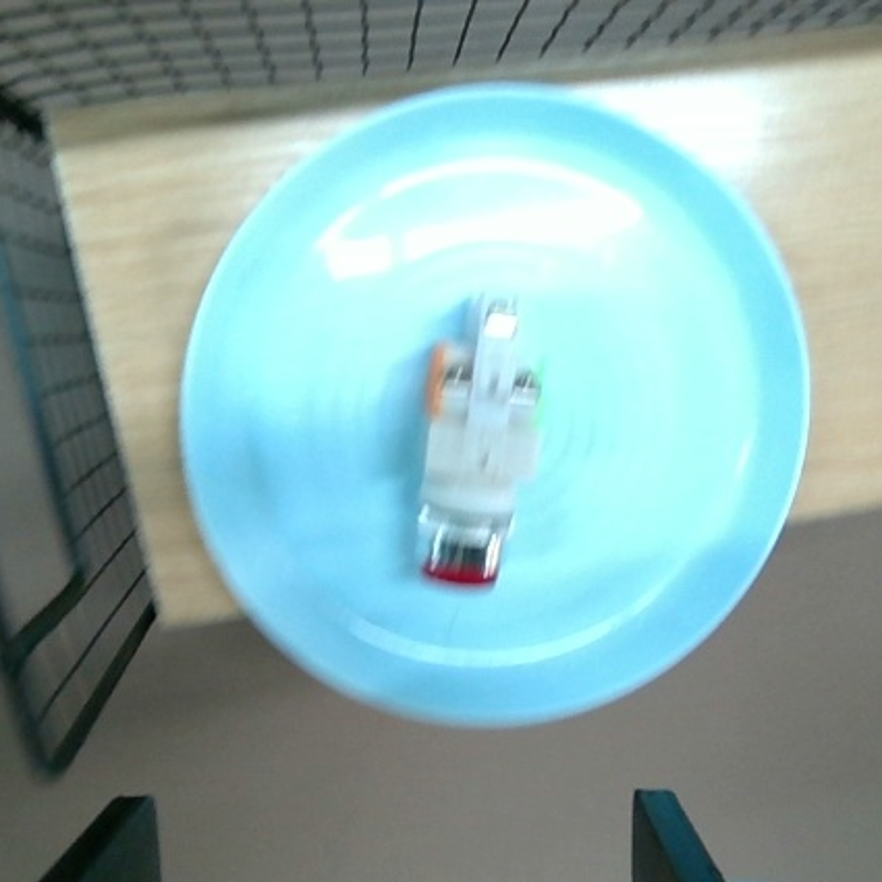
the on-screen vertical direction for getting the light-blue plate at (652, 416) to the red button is down
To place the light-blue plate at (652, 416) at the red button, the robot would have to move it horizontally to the left in the image.
